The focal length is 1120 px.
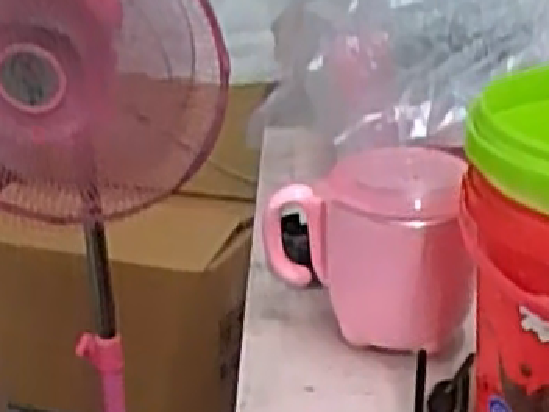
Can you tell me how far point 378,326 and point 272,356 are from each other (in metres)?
0.061

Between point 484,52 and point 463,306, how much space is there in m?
0.162

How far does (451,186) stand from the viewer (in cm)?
54.2

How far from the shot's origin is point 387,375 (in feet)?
1.796

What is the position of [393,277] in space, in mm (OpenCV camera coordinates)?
(60, 35, 555)

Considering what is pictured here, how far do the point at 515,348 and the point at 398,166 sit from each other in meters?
0.132

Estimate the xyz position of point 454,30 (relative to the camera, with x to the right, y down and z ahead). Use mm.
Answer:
(114, -110, 710)

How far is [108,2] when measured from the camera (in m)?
1.096

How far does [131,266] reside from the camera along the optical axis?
1591mm

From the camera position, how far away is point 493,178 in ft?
1.449

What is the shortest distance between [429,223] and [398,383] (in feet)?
0.265

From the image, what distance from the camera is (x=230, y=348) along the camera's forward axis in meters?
1.644

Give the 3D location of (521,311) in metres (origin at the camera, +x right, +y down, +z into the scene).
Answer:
(0.101, 0.043, 0.448)

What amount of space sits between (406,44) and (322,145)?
14.3cm

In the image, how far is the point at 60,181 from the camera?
3.515 ft

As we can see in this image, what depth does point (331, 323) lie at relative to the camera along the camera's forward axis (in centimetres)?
60.1

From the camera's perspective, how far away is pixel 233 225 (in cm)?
167.1
